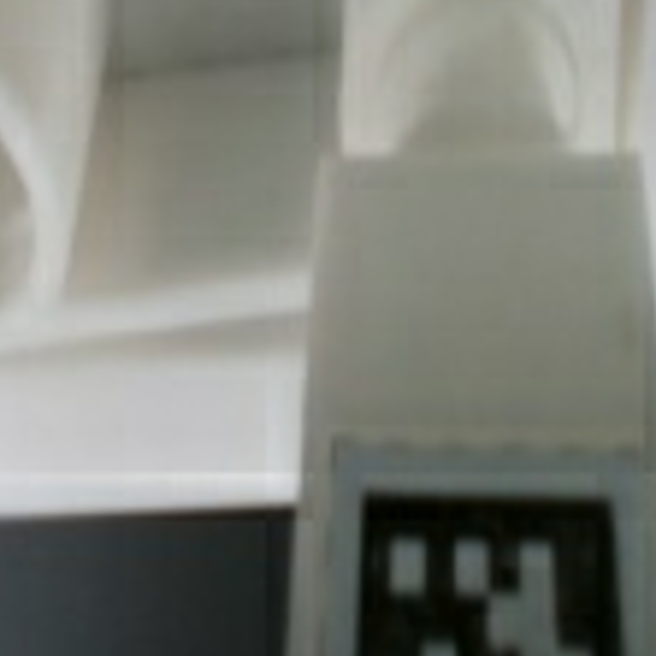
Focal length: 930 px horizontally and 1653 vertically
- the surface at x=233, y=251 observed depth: 13 cm
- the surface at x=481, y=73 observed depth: 10 cm
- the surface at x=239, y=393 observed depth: 14 cm
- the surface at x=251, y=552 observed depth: 21 cm
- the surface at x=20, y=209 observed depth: 14 cm
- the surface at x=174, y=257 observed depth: 13 cm
